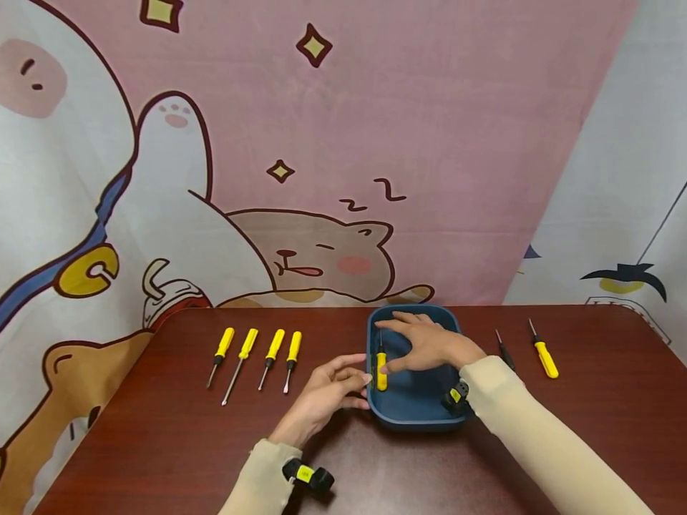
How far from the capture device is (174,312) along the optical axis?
768 millimetres

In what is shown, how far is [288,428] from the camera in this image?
43.2 centimetres

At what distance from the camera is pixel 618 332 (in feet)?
2.041

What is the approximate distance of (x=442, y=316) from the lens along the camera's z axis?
1.960 feet

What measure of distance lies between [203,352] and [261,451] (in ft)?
0.995

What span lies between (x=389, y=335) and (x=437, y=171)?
0.356 meters

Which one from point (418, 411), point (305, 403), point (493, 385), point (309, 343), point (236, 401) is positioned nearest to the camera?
point (493, 385)

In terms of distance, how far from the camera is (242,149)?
1.617 feet

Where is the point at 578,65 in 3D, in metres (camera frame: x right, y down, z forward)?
(0.279, -0.252, 0.381)

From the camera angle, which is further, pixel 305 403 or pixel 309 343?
pixel 309 343

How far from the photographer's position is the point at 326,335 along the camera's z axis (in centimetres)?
68.5

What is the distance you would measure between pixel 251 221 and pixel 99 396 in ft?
1.358

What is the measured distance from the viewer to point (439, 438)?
49.5cm

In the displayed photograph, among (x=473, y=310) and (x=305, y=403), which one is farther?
(x=473, y=310)

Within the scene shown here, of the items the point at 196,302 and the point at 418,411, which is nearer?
the point at 418,411

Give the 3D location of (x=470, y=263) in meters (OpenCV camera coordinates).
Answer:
(0.243, 0.013, 0.625)

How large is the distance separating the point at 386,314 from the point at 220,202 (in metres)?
0.362

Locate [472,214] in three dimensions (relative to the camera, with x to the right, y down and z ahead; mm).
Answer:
(215, -80, 548)

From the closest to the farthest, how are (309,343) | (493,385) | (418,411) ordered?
(493,385) → (418,411) → (309,343)

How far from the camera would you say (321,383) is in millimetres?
482

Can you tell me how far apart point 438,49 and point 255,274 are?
1.702 feet

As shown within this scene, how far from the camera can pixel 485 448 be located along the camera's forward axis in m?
0.476

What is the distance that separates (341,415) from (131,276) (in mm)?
456
